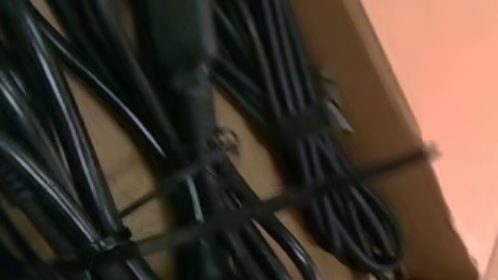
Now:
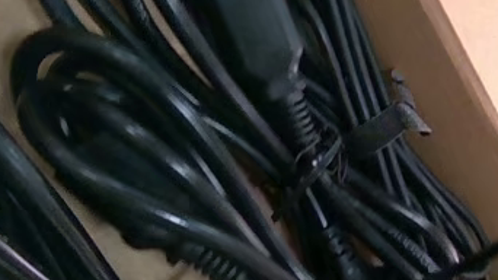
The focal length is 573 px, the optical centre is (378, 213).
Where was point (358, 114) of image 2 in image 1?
[283, 107]
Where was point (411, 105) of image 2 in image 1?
[336, 104]
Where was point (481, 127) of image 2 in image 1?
[400, 131]
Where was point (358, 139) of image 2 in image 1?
[282, 130]
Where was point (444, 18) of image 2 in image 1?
[369, 27]
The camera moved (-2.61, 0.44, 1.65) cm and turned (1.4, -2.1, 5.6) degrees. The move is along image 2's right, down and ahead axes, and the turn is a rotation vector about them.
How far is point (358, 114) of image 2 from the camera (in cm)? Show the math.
Same point in image 1: (283, 107)
Lens distortion: small
Corrected for the turn = (283, 107) rotated by (-1.4, 2.1, -5.6) degrees = (296, 131)
Disparity in x = 296 − 358 = -62 px
Pixels from centre = 296 − 378 = -82 px
Depth = (focal length × move right − pixels from centre × move ahead) ÷ disparity = (573 × (-2.61) − (-82) × 1.65) ÷ (-62) = (-1495.53 − (-135.3)) ÷ (-62) = -1360.23 ÷ (-62) = 21.9 cm
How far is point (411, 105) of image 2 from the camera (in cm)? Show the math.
Same point in image 1: (336, 104)
Lens distortion: small
Corrected for the turn = (336, 104) rotated by (-1.4, 2.1, -5.6) degrees = (347, 122)
Disparity in x = 347 − 411 = -64 px
Pixels from centre = 347 − 378 = -31 px
Depth = (focal length × move right − pixels from centre × move ahead) ÷ disparity = (573 × (-2.61) − (-31) × 1.65) ÷ (-64) = (-1495.53 − (-51.15)) ÷ (-64) = -1444.38 ÷ (-64) = 22.6 cm
